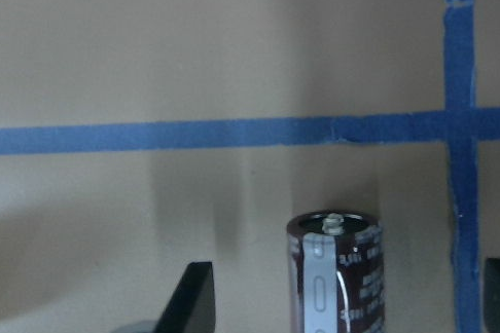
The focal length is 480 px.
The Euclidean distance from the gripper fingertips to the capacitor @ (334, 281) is 2.8cm.
